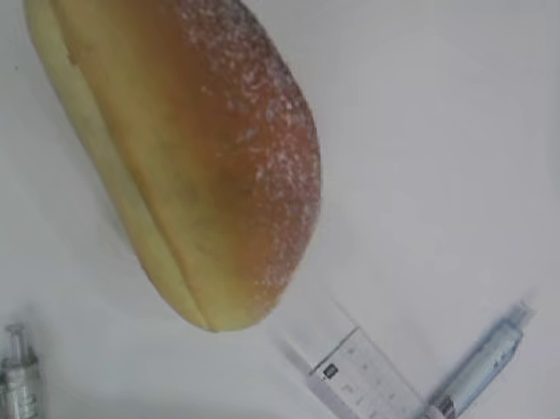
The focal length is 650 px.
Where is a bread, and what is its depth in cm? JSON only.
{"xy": [185, 105], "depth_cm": 16.0}
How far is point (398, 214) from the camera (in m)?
0.26
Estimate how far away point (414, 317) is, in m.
0.27
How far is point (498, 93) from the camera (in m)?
0.26
